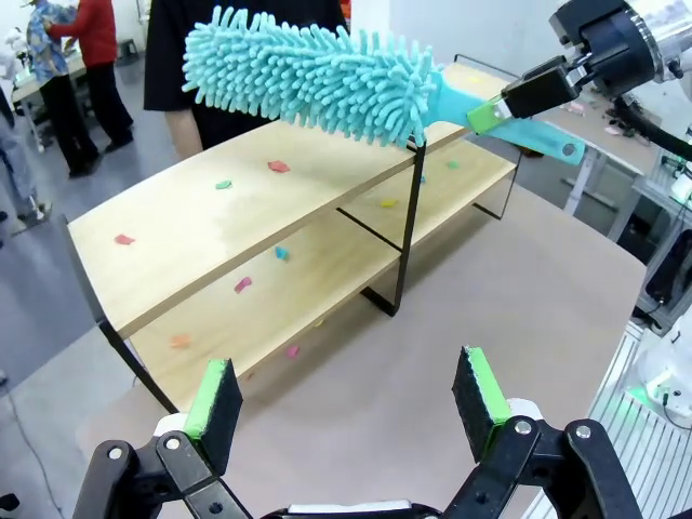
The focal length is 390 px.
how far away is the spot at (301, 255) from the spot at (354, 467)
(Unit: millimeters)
332

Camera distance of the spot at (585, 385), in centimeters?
60.8

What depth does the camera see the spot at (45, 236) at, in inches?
82.0

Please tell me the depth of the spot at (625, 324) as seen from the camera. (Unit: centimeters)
69.6

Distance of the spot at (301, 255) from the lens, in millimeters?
599

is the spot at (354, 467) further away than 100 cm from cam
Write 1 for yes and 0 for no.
0

